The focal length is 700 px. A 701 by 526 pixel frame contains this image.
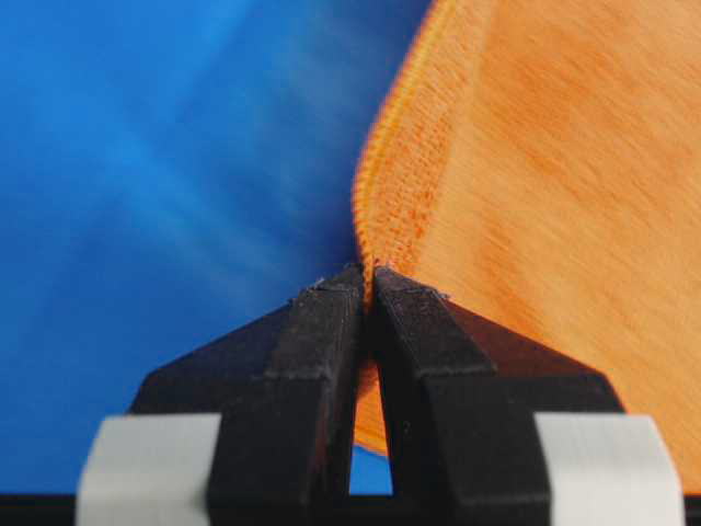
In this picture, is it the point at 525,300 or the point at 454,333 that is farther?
the point at 525,300

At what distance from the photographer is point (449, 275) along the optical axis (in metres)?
0.20

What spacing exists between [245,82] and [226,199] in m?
0.04

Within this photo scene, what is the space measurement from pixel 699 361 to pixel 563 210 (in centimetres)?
5.8

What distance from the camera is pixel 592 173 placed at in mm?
210

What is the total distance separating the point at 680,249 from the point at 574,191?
36 mm

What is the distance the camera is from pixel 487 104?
0.696 ft

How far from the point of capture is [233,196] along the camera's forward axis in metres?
0.20

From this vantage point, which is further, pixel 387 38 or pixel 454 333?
pixel 387 38

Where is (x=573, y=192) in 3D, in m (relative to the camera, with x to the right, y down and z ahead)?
(0.070, -0.020, 0.208)

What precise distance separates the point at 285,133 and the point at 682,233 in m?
0.12

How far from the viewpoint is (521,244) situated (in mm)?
201

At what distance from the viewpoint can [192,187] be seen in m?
0.20

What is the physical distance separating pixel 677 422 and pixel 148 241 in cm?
15.8

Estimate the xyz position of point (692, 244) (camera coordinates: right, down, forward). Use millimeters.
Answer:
(106, -4, 208)

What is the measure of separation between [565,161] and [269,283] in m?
0.10

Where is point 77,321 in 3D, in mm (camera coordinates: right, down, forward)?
(-71, 17, 190)

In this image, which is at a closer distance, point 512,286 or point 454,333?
point 454,333

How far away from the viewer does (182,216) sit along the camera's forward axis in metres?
0.20

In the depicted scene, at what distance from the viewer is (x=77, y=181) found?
0.656ft

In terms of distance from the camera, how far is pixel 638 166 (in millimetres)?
213
